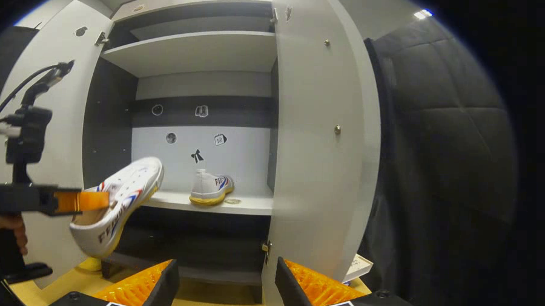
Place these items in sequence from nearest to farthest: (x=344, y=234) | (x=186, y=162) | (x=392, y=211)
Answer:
(x=344, y=234)
(x=186, y=162)
(x=392, y=211)

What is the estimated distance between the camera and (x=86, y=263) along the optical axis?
25.4 centimetres

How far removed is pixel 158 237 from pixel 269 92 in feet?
2.084

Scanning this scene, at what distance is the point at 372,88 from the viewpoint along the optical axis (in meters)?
0.107

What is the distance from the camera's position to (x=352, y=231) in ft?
0.357

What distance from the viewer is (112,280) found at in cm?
27.5

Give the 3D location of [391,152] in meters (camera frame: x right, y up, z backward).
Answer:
(0.617, 0.033, -0.858)

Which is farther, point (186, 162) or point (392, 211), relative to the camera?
point (392, 211)

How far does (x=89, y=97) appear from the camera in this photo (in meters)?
0.305

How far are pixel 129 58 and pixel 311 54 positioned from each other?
53.0 centimetres

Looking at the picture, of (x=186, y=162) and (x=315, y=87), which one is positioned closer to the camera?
(x=315, y=87)

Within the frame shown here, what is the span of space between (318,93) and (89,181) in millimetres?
538

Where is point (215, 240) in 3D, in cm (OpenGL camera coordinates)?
(-16.0, -29.4, -49.9)

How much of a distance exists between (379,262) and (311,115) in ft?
3.273

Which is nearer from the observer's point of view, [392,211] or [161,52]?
[161,52]

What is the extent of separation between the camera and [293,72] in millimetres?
257

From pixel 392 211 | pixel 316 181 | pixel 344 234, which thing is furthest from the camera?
pixel 392 211

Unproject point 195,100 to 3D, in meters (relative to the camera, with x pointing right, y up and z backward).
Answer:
(-0.242, 0.209, -0.587)

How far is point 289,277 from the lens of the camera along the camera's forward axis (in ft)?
0.339

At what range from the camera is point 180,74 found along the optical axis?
1.892ft

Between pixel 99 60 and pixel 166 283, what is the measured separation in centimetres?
59.4

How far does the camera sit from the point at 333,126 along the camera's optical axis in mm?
149

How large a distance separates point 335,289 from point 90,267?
633 millimetres
